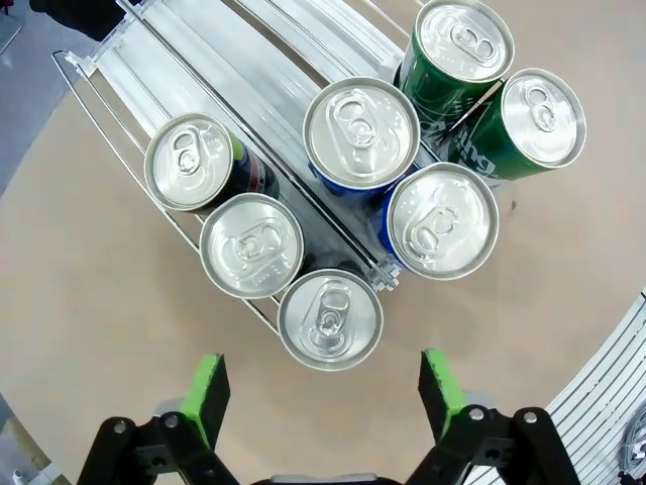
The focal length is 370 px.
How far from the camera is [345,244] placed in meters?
0.294

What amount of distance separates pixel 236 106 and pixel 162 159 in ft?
0.443

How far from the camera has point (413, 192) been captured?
0.154 meters

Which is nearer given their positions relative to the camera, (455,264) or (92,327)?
(455,264)

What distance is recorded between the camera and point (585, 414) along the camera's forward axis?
0.293 meters

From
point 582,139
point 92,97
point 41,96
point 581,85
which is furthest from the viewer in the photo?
point 41,96

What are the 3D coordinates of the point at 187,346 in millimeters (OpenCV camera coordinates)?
(-126, 92, 311)

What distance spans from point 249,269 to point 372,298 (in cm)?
6.2

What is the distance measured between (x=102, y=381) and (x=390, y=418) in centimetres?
29.9

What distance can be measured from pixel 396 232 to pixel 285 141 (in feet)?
0.561

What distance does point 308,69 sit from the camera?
28.9 cm

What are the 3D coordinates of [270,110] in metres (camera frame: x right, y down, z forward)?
(-0.045, -0.114, 0.291)

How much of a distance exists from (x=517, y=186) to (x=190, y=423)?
30.5 centimetres

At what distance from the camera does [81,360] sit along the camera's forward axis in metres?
0.320

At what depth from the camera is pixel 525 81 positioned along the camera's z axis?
147 mm

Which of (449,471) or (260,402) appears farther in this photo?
(260,402)

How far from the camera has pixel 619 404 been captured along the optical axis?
0.290 m

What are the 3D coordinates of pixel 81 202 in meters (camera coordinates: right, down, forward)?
(-0.245, -0.044, 0.310)

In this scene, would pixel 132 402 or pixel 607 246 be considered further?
pixel 132 402

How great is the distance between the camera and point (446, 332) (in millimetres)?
298

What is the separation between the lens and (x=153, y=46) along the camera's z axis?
0.292m

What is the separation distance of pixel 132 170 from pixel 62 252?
0.408ft

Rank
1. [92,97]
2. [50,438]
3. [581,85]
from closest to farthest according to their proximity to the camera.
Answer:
[581,85], [92,97], [50,438]
